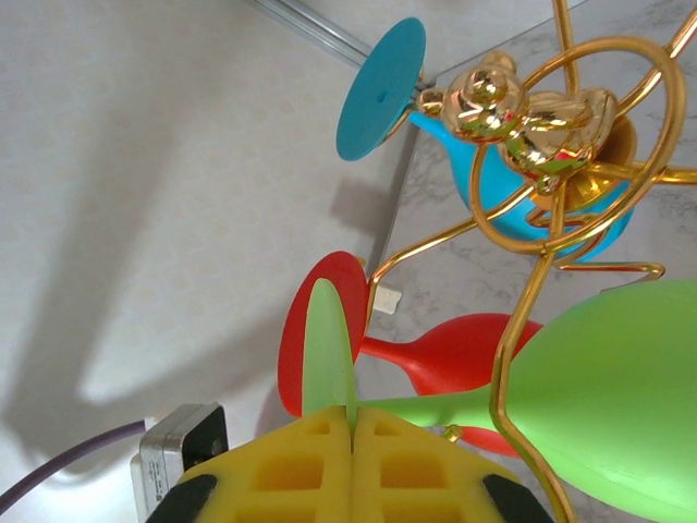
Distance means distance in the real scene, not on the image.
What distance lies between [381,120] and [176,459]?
0.605ft

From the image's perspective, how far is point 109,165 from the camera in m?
0.61

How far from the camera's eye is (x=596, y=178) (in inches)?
4.82

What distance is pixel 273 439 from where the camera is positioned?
75 millimetres

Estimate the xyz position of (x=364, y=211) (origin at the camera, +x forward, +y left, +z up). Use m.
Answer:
(0.821, -0.031, 0.102)

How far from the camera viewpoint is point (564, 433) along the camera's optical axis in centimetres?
11.8

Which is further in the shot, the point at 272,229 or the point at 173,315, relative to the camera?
the point at 272,229

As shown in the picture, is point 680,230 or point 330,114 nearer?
point 680,230

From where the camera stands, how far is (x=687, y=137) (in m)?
0.38

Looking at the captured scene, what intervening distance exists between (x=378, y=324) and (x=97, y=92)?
53.8 cm

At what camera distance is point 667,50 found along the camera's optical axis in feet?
0.36

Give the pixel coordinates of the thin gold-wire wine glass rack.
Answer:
(521, 114)

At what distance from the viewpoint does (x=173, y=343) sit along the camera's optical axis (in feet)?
2.18

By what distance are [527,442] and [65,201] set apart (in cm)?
66.4

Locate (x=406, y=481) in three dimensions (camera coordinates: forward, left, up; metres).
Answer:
(0.072, -0.010, -0.036)

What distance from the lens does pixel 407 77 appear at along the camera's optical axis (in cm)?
19.2

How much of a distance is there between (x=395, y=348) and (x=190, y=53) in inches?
24.92

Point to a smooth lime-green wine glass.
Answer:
(610, 403)

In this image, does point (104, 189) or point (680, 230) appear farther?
point (104, 189)
